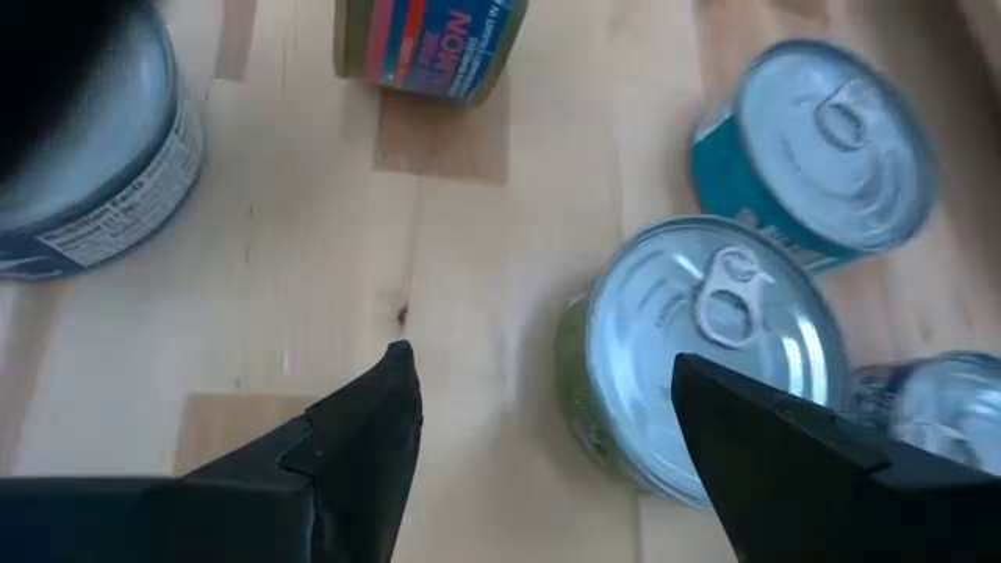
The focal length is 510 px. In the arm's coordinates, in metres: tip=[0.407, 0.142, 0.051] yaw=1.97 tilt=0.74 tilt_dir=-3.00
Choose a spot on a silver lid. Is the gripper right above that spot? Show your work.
Silver lid: pixel (704, 291)
Spot straight below the gripper: (505, 400)
Gap right in the image ≈ 0.054 m
Gap up in the image ≈ 0.029 m
Image right, in the arm's axes = (cos(yaw), sin(yaw)) = (cos(1.97), sin(1.97)) = (-0.389, 0.921)
Image up, in the arm's axes = (-sin(yaw), cos(yaw)) = (-0.921, -0.389)
Move = gap right * image right + gap up * image up = 0.054 * (-0.389, 0.921) + 0.029 * (-0.921, -0.389) = (-0.048, 0.038) m
Goal = tip + move = (0.407, 0.142) + (-0.048, 0.038) = (0.359, 0.180) m
Length of the move = sqrt((-0.048)^2 + 0.038^2) = 0.061 m
Lined up (within 0.02 m)? 0.061 >= 0.02, so no
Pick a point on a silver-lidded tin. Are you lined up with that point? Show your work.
Silver-lidded tin: pixel (99, 185)
Spot straight below the gripper: (505, 400)
Gap right in the image ≈ -0.105 m
Gap up in the image ≈ 0.042 m
Image right, in the arm's axes = (cos(yaw), sin(yaw)) = (cos(1.97), sin(1.97)) = (-0.389, 0.921)
Image up, in the arm's axes = (-sin(yaw), cos(yaw)) = (-0.921, -0.389)
Move = gap right * image right + gap up * image up = -0.105 * (-0.389, 0.921) + 0.042 * (-0.921, -0.389) = (0.002, -0.113) m
Goal = tip + move = (0.407, 0.142) + (0.002, -0.113) = (0.409, 0.029) m
Length of the move = sqrt(0.002^2 + (-0.113)^2) = 0.113 m
Lined up (within 0.02 m)? 0.113 >= 0.02, so no
